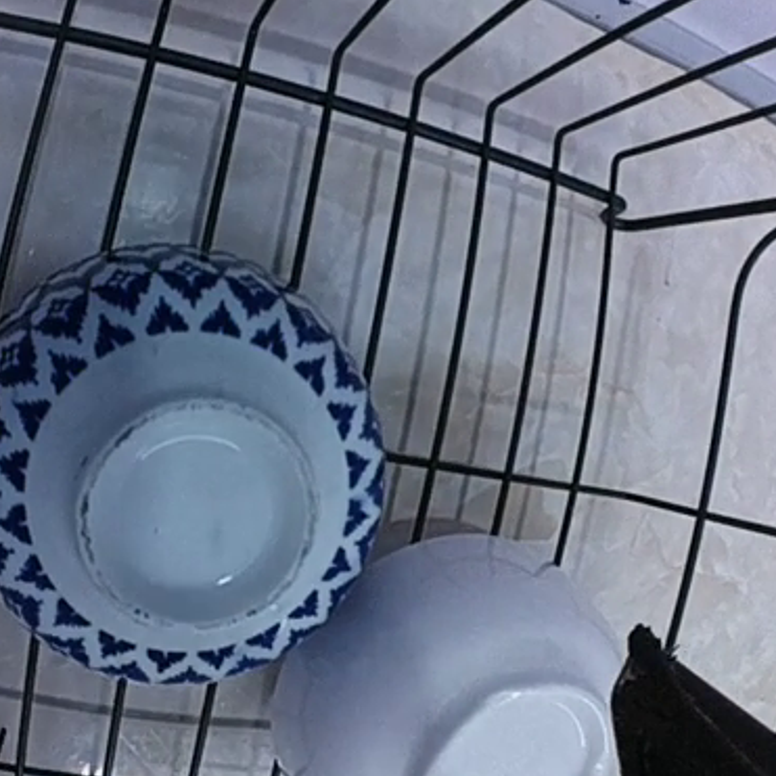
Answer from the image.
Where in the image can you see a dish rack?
(245, 74)
